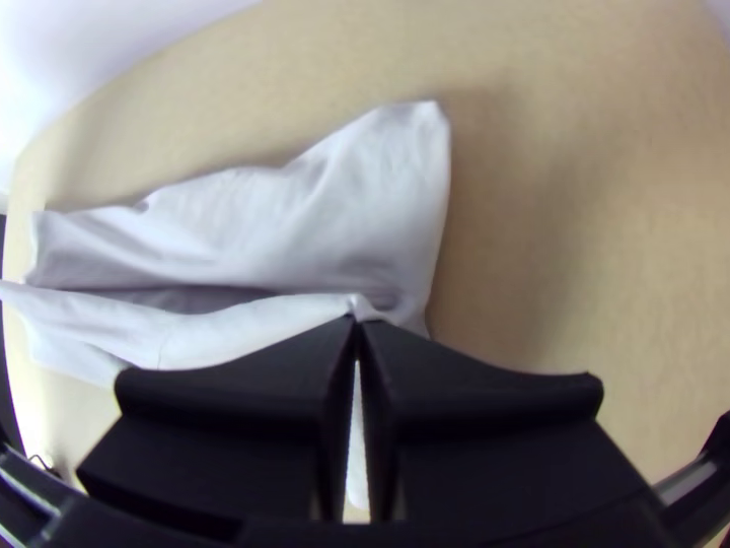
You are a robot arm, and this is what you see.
Need to know how much deeper the spot at (172, 151) is than the spot at (313, 67). (Unit: metres) Roughly is fine. 0.04 metres
How far from the camera would you say the spot at (223, 282) is? (Unit: metres) Roughly is fine. 0.22 metres
Work out how far the spot at (205, 146) is from the camera's viewpoint. (Unit: metres) Roughly is fine. 0.26 metres
For this image, determine the depth of the spot at (111, 131). (Unit: metres) Roughly is fine. 0.31 metres
What's the distance from my viewpoint to the spot at (625, 242)? (Unit: metres) Roughly is fine. 0.17 metres
From the camera, how far is the spot at (155, 471)? (Unit: metres) Roughly is fine. 0.03 metres
